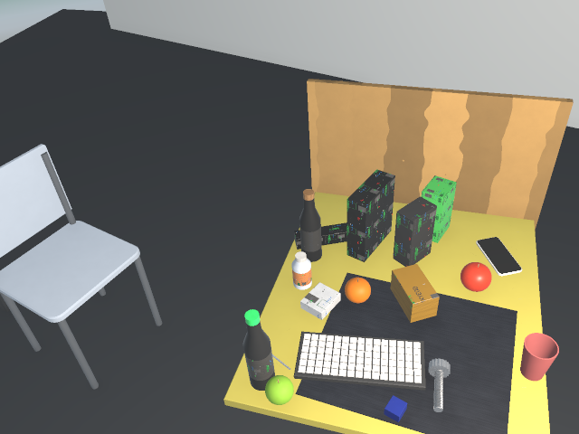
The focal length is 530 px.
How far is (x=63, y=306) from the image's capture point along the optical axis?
196.8cm

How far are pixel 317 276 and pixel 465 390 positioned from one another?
1.632 ft

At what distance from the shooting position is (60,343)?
95.44 inches

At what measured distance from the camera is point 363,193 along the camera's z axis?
4.703 ft

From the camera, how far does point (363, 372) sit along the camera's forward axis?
4.008 ft

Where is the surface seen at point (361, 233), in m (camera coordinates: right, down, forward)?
(0.200, 0.047, 1.460)

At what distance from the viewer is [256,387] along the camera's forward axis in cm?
121.7

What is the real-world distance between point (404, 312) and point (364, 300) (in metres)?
0.11

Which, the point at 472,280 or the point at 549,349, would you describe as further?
the point at 472,280

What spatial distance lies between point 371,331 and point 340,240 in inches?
13.51

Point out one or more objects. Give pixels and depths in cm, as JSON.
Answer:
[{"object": "cup", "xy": [541, 349], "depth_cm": 119.0}, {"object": "bolt", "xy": [439, 373], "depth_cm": 118.2}, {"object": "phone", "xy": [498, 256], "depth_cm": 149.2}, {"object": "keyboard", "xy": [361, 360], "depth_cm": 124.3}]

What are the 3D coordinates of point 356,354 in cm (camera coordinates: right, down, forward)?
(16.2, 33.0, 125.9)

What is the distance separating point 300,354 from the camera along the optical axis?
1.27 metres

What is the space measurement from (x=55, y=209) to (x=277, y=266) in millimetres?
1067

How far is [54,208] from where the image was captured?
225.2cm

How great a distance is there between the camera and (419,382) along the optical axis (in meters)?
1.19

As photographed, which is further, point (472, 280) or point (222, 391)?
point (222, 391)

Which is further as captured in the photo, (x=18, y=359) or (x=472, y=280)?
(x=18, y=359)
